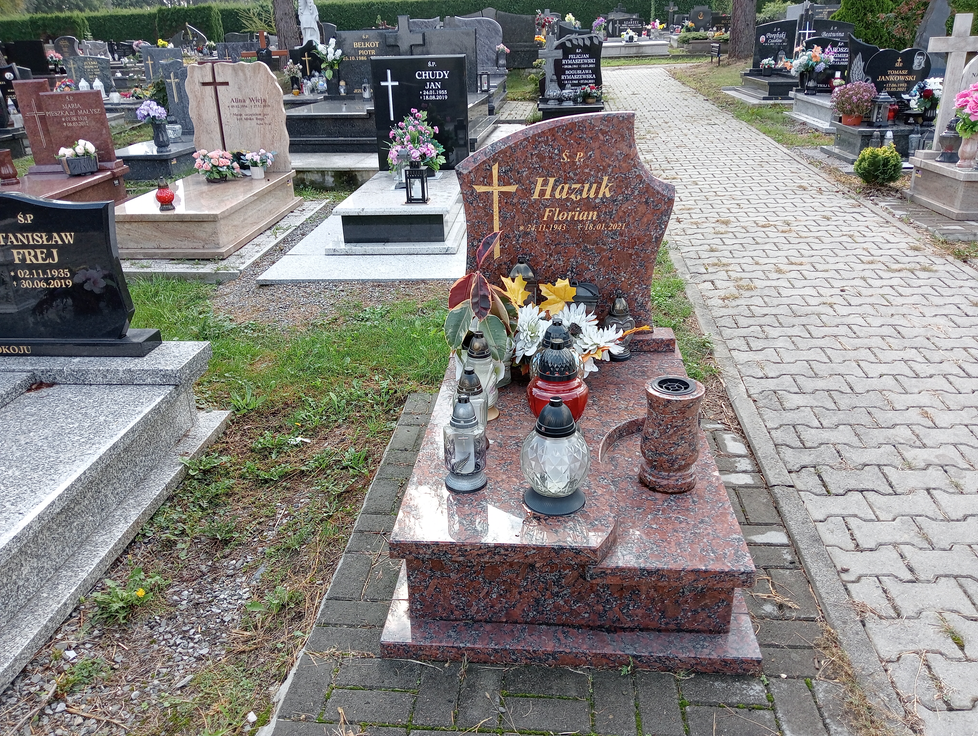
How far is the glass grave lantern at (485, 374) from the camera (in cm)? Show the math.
Endpoints: (470, 342), (498, 414)
Physical span ≈ 23.1 cm
Apparent span = √((498 − 470)² + (414 − 342)²) = 77 px
Focal length ≈ 790 px
Depth = focal length × physical span / apparent span = 790 × 23.1 / 77 = 237.0 cm
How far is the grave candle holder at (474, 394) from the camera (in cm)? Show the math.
Endpoints: (461, 374), (485, 426)
Physical span ≈ 15.8 cm
Apparent span = √((485 − 461)² + (426 − 374)²) = 57 px
Depth = focal length × physical span / apparent span = 790 × 15.8 / 57 = 219.0 cm
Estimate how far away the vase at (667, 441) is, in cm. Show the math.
Endpoints: (675, 375), (663, 492)
Physical span ≈ 31.2 cm
Apparent span = √((675 − 663)² + (492 − 375)²) = 118 px
Depth = focal length × physical span / apparent span = 790 × 31.2 / 118 = 208.9 cm
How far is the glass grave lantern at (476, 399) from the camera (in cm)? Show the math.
Endpoints: (467, 367), (483, 426)
Physical span ≈ 17.1 cm
Apparent span = √((483 − 467)² + (426 − 367)²) = 61 px
Depth = focal length × physical span / apparent span = 790 × 17.1 / 61 = 221.5 cm
